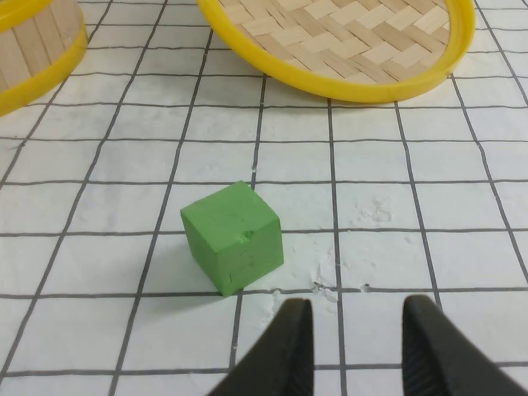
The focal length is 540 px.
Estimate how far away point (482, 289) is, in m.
0.267
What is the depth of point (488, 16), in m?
0.497
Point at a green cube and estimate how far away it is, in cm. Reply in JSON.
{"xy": [232, 224], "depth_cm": 24.5}
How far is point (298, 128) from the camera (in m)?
0.362
